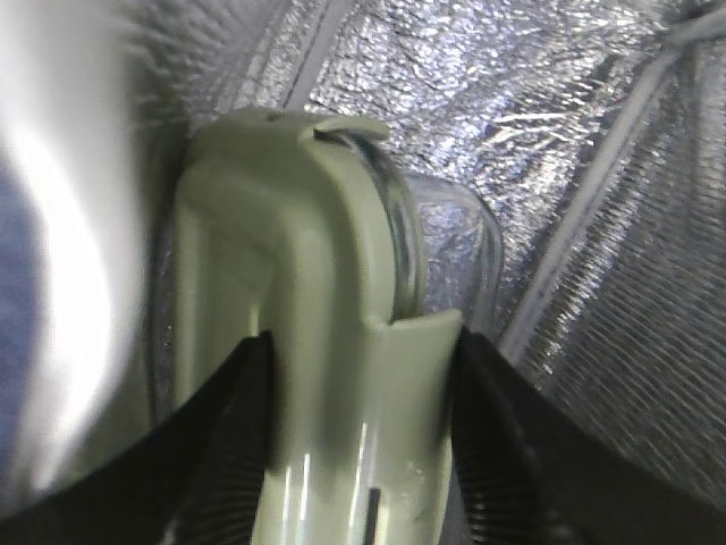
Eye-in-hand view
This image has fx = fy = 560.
Going by depth from the camera, is the spot at x=194, y=246 the nearer one relative to the lunch box located at x=329, y=341?
A. No
B. Yes
Answer:
A.
Less than 0.33 metres from the camera: is that where the spot at x=211, y=248 is?
A. No
B. Yes
Answer:
B.
Out of the spot at x=352, y=310 and the spot at x=515, y=447, which one is the farther away?
A. the spot at x=515, y=447
B. the spot at x=352, y=310
Answer:
B.
distance camera the spot at x=190, y=430
A. 0.169 metres
B. 0.080 metres
Answer:
B.
What's the camera depth reading for the spot at x=354, y=268?
A. 0.100 metres
B. 0.179 metres
Answer:
A.
Need depth of the spot at x=129, y=475 from the camera.
A. 0.036 metres
B. 0.069 metres
Answer:
B.
